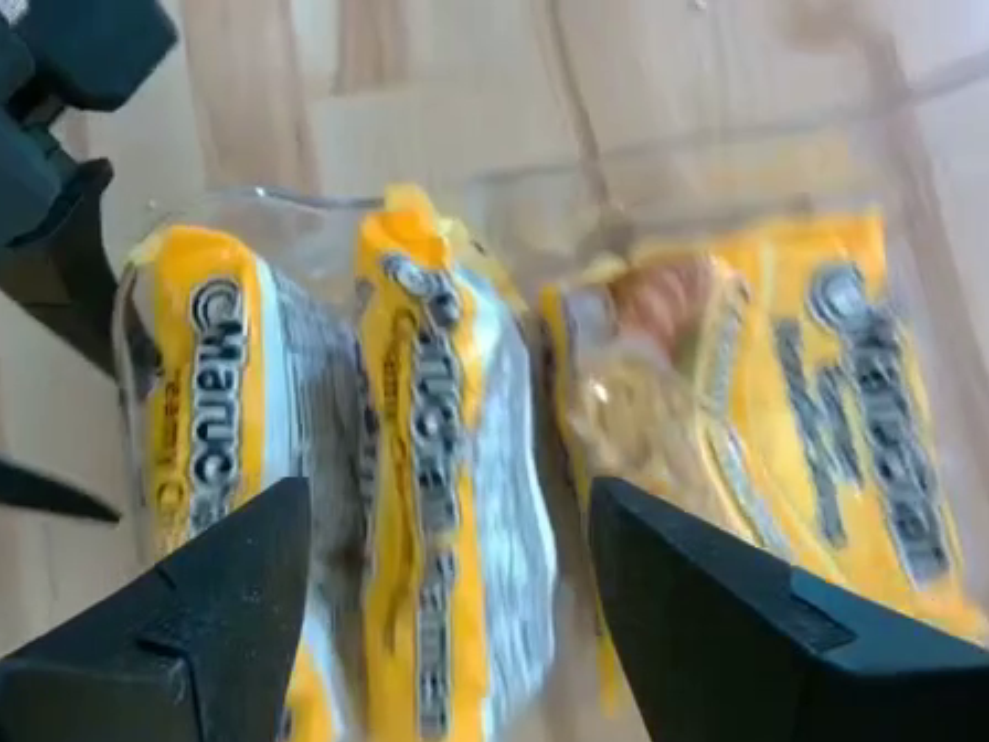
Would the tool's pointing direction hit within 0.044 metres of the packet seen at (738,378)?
nope
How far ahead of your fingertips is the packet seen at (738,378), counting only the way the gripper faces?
It's 10.8 centimetres.
